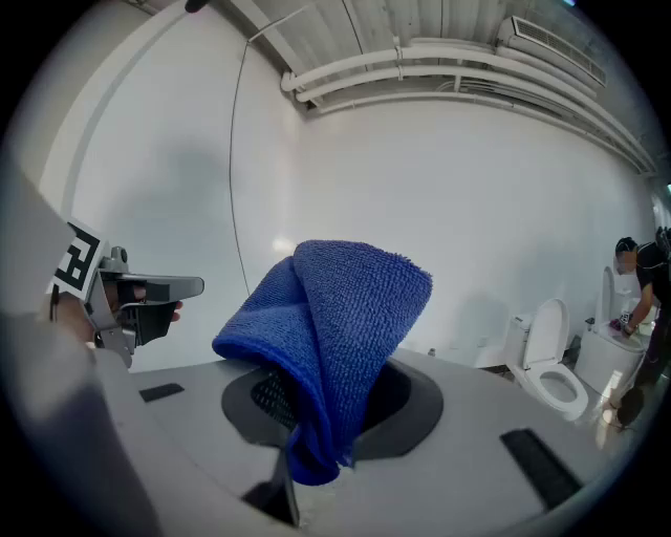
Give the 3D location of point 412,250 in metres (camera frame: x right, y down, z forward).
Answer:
(0.577, -0.118, 1.128)

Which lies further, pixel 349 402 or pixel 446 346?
pixel 446 346

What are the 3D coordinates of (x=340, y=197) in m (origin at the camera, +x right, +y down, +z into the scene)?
(0.033, -0.571, 1.268)

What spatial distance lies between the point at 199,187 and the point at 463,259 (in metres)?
1.636

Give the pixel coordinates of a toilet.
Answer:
(550, 362)

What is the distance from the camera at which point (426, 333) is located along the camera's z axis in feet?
3.726

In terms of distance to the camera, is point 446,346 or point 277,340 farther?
point 446,346

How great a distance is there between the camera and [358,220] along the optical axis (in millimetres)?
1239

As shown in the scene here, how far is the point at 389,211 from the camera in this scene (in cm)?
115.7

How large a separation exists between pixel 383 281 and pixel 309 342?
5.1 centimetres

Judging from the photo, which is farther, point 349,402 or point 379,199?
point 379,199

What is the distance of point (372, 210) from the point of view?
1196 mm

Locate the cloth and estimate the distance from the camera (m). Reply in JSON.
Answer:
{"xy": [336, 316], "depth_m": 0.077}

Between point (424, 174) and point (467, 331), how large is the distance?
1310mm

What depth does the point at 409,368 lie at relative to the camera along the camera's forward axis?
2.59 inches

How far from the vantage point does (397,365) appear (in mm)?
69

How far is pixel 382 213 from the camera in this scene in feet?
3.857

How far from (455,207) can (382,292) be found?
1.353 meters

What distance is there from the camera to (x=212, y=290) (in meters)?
0.582
